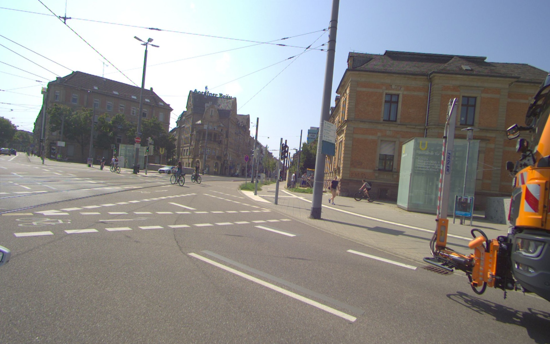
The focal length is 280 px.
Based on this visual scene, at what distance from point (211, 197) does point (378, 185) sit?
15.9 meters

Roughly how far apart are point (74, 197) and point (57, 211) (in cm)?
279

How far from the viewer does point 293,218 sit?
11.1 meters

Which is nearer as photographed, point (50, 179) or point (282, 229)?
point (282, 229)

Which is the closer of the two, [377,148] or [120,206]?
[120,206]

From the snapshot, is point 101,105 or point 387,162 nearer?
point 387,162

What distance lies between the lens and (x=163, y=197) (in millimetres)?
12254

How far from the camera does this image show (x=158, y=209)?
9.13 metres

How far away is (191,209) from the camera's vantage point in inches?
396

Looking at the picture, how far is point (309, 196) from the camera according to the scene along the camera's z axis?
841 inches

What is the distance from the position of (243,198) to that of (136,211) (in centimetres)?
916

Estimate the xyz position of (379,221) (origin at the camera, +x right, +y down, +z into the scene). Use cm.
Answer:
(425, 165, 1170)

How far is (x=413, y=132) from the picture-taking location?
24.9 metres

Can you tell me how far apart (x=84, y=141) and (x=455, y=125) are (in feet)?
244

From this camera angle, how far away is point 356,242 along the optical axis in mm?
7923

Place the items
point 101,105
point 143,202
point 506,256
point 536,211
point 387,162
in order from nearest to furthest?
point 536,211 < point 506,256 < point 143,202 < point 387,162 < point 101,105

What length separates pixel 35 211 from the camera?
6727 millimetres

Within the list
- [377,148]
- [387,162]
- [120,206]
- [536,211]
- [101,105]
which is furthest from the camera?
[101,105]

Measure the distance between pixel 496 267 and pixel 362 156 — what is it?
2220 centimetres

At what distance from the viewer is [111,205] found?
8894mm

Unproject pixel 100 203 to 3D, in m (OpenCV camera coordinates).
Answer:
(-5.55, 0.72, 8.92)

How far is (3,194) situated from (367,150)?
23540 mm

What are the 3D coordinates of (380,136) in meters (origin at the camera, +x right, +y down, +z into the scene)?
(9.24, -3.66, 25.09)
